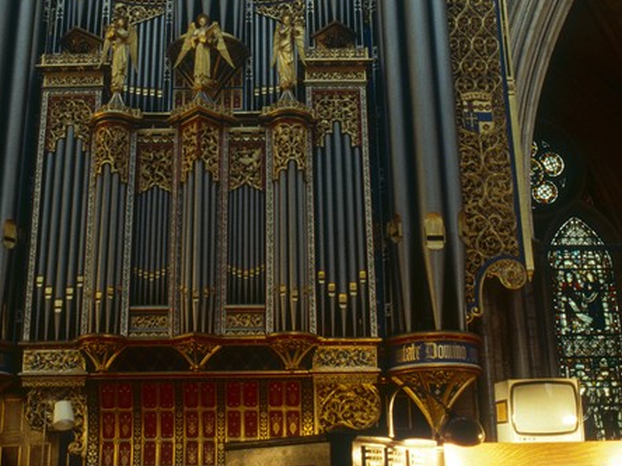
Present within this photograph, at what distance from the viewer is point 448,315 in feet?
23.4

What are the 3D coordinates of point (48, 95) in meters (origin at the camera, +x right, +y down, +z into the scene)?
(-2.39, -1.25, 8.11)

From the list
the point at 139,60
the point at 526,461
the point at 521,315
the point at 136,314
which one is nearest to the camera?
the point at 526,461

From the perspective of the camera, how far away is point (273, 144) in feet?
25.5

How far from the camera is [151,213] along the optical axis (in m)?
7.58

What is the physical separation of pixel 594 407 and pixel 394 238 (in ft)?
24.2

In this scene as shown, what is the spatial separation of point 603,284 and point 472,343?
7.84 meters

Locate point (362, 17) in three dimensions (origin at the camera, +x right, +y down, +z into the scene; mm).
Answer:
(502, -2105, 8685)

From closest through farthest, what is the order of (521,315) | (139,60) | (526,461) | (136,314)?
(526,461), (136,314), (139,60), (521,315)

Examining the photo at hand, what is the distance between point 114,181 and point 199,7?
2105 millimetres

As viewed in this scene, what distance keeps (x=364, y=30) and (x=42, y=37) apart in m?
3.12

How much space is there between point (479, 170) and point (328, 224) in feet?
5.02

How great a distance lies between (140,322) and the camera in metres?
7.15

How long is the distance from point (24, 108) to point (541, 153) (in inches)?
379

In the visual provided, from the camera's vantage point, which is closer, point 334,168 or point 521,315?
point 334,168

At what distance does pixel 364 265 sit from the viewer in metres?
7.35

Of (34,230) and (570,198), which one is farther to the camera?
(570,198)

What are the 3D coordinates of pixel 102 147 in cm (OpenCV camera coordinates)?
(-181, -74, 772)

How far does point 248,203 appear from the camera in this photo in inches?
301

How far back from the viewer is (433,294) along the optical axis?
7.17 meters

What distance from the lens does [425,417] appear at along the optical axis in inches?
300

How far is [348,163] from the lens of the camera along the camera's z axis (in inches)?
306

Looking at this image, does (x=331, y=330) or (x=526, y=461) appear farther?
(x=331, y=330)
